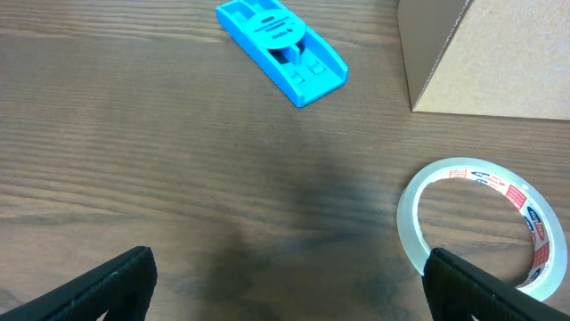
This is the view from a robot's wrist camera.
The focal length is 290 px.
If air were blown at the tape roll at (x=460, y=168) from the outside inward toward the photo's middle, which way would the tape roll at (x=460, y=168) be pushed, left or right?

left

Nudging the tape roll at (x=460, y=168) sideways with fingers on its left side in the camera's view: away from the gripper or toward the gripper?

away from the gripper

